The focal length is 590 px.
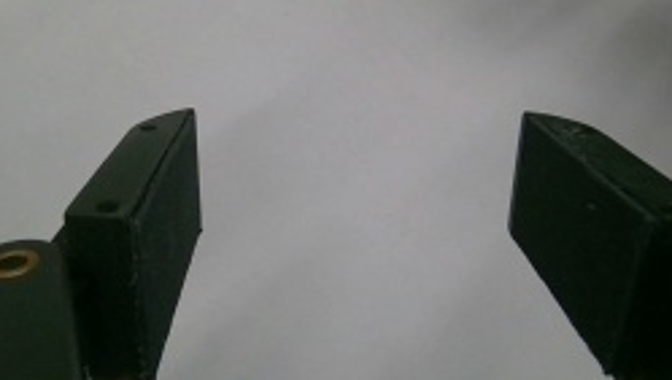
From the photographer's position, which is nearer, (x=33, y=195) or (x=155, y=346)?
(x=155, y=346)

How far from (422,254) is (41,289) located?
13.8cm

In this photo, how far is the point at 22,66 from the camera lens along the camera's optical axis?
0.173 metres

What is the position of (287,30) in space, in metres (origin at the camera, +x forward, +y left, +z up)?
(0.207, 0.018, 0.057)

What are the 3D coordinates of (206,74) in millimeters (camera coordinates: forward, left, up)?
(190, 43, 39)

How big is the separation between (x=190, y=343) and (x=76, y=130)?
0.234 ft

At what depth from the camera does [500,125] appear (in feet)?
0.717

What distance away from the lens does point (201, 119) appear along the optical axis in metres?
0.183

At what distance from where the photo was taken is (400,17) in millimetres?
225

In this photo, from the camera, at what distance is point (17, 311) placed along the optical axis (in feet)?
0.198

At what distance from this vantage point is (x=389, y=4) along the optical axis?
22.7cm

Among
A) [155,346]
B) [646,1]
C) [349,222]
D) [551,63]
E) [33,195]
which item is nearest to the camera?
[155,346]

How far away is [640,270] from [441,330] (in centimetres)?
10.7

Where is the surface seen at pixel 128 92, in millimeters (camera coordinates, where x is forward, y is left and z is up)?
(179, 66, 31)

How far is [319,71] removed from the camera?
0.204 meters

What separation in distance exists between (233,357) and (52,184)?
7.0cm

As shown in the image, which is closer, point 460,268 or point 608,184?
point 608,184

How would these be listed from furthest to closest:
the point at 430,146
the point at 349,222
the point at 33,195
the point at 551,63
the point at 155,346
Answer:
the point at 551,63 → the point at 430,146 → the point at 349,222 → the point at 33,195 → the point at 155,346

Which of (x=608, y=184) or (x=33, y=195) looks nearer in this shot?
(x=608, y=184)

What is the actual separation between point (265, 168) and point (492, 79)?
0.325ft

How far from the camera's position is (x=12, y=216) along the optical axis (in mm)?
155

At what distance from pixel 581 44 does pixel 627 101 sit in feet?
0.098

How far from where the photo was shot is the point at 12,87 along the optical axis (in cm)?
16.9
